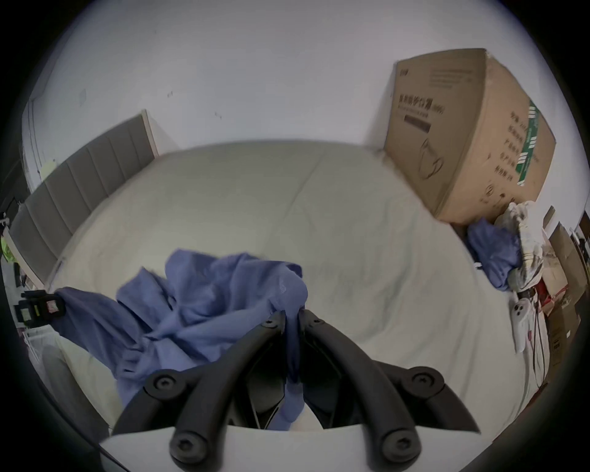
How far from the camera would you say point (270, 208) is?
15.79 inches

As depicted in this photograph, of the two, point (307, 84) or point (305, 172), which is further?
point (307, 84)

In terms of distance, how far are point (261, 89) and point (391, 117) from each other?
68.2 cm

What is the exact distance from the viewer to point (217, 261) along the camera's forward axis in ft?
0.881

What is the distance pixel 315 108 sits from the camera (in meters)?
0.728

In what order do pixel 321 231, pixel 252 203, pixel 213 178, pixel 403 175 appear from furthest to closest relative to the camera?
pixel 403 175 → pixel 213 178 → pixel 252 203 → pixel 321 231

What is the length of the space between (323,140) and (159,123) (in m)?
1.114

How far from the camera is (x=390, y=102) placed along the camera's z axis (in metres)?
0.627

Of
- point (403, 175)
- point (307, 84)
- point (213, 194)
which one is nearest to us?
point (213, 194)

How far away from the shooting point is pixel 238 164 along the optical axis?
0.602m

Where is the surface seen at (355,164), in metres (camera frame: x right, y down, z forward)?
(0.227, -0.273, 0.601)

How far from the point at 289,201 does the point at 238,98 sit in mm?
773

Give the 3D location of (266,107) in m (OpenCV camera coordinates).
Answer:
(-0.148, -0.675, 0.748)

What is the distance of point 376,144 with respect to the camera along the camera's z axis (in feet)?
2.659

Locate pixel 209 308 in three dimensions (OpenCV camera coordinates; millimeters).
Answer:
(-119, 101, 212)

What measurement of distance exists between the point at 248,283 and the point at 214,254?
11.6 centimetres

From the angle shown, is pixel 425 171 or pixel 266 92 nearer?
pixel 425 171

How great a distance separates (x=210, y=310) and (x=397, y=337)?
27.0cm

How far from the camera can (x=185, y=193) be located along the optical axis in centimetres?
47.3

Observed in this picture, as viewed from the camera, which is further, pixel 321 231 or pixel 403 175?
pixel 403 175

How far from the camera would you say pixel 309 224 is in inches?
14.24

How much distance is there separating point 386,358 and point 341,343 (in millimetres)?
194

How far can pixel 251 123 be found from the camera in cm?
81.6
